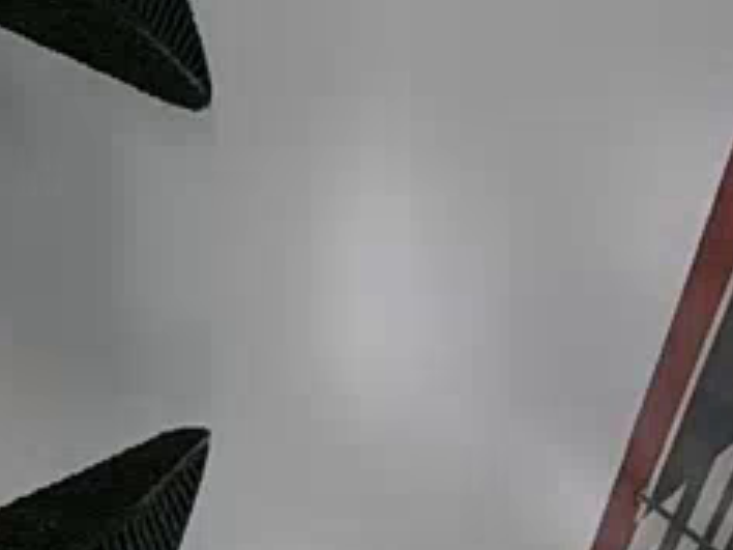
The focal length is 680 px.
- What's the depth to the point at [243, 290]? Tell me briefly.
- About 282mm from the camera.
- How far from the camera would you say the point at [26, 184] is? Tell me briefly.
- Approximately 220mm.
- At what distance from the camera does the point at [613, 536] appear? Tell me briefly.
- Looks like 3529mm.
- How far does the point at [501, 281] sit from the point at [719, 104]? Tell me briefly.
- Looks like 217mm.
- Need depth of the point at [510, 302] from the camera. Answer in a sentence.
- It's 400mm away.
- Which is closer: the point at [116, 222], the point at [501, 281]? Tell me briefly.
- Should be the point at [116, 222].
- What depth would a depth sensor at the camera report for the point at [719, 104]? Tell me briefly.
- Depth: 440mm.
